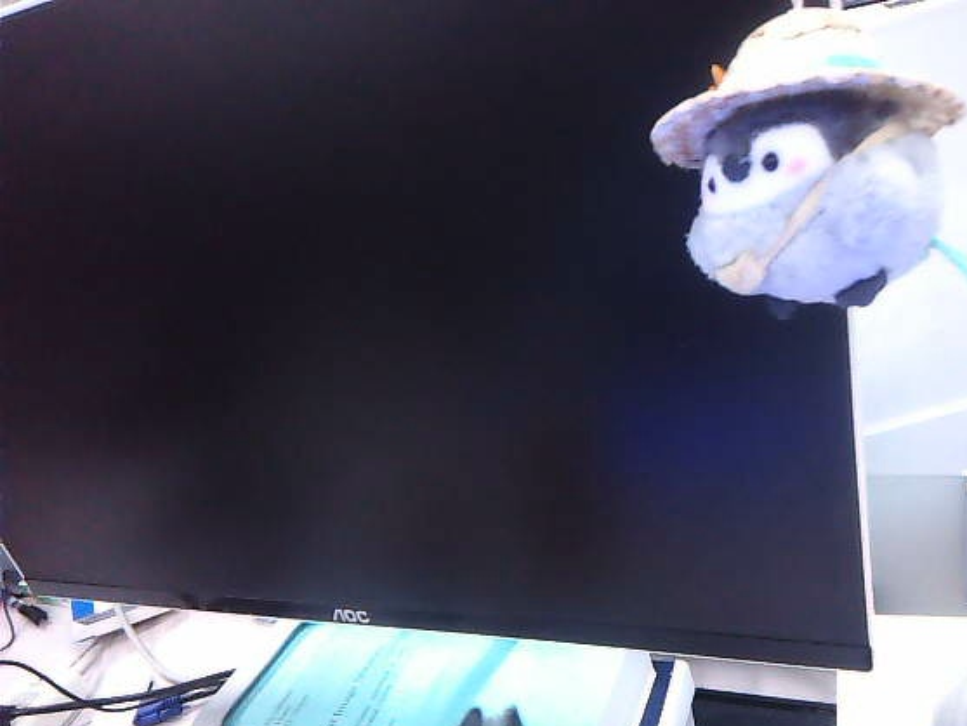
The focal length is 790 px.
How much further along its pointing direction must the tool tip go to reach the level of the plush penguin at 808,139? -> 123 millimeters
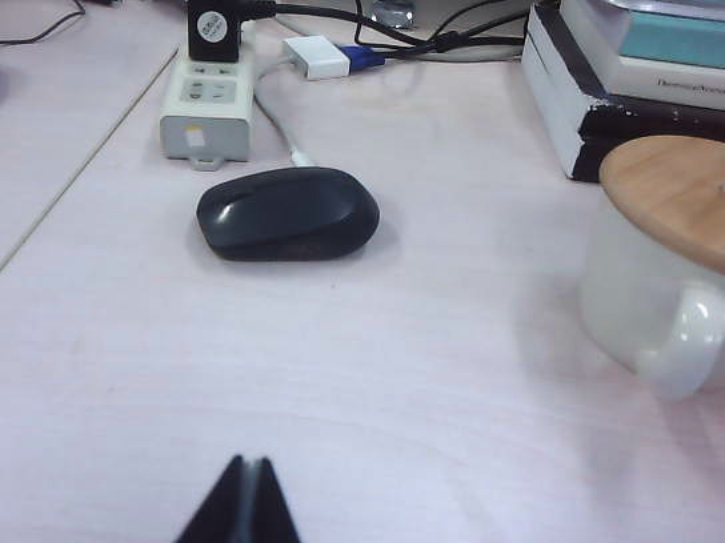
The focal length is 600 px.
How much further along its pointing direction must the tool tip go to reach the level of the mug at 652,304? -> 138 millimeters
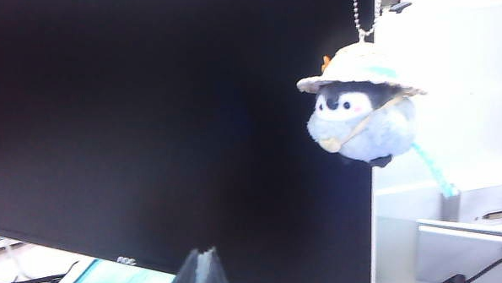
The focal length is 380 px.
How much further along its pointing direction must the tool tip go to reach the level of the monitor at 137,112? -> 229 millimeters
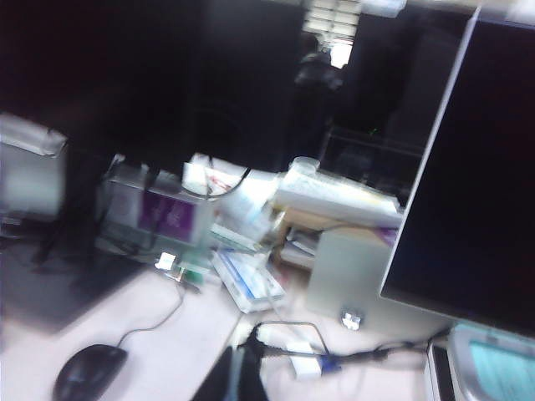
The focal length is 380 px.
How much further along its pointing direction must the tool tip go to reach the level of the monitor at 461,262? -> 278 millimeters
